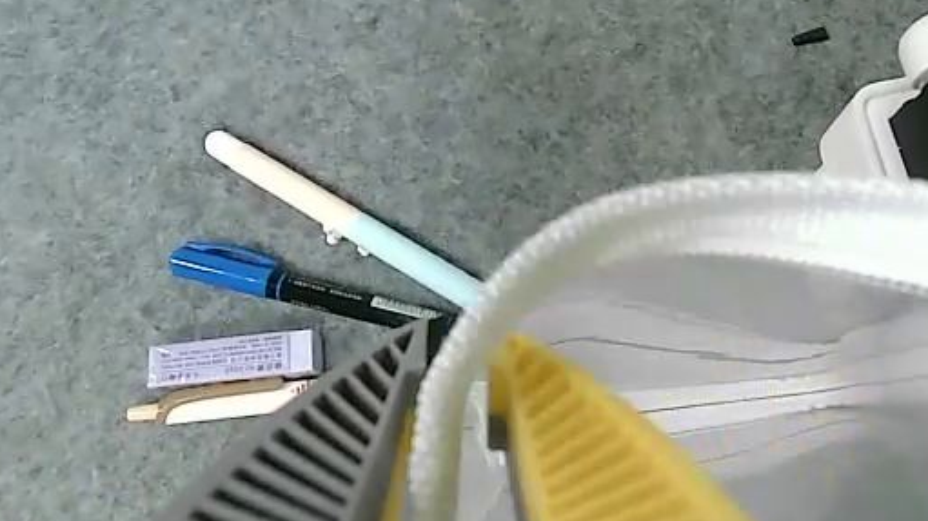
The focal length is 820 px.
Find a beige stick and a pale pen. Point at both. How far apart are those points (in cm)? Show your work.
Beige stick: at (218, 407), depth ≈ 28.9 cm
Pale pen: at (335, 222), depth ≈ 30.5 cm
Gap across the image ≈ 7.4 cm
Depth gap = 30.5 − 28.9 = 1.6 cm
Straight-line distance = √(gap across the image² + depth gap²) = √(7.4² + 1.6²) = 7.6 cm
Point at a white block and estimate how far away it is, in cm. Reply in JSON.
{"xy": [236, 358], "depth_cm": 28.6}
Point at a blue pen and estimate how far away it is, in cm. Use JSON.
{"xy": [291, 280], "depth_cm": 29.9}
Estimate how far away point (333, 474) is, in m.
0.10
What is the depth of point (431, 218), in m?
0.31
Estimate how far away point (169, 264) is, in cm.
30.2
